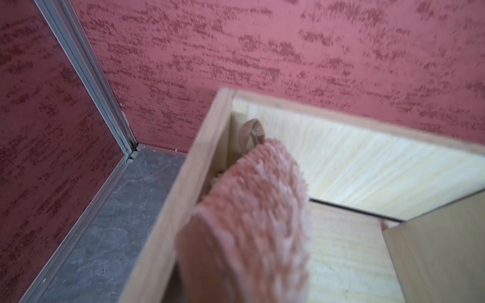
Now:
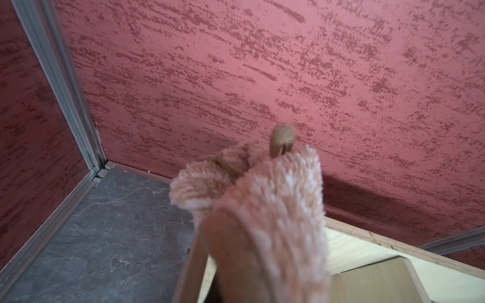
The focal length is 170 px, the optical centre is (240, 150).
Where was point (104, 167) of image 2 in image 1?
[135, 149]
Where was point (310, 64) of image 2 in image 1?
out of view
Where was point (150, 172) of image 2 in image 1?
[177, 150]
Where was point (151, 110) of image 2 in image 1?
[166, 78]
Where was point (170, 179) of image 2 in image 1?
hidden
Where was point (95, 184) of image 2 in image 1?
[129, 165]
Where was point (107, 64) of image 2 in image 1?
[117, 33]
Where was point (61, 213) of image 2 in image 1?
[104, 192]
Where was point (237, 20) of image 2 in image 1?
out of view
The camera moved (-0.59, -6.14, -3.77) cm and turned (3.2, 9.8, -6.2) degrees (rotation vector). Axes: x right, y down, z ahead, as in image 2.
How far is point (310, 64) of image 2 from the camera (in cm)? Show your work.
Same point in image 1: out of view, so can't triangulate
Depth by eye ≈ 28.3 cm
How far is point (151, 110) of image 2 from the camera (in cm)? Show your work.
Same point in image 1: (166, 78)
Lens distortion: small, but non-square pixels can throw off triangulation
Depth by eye ≈ 38.9 cm
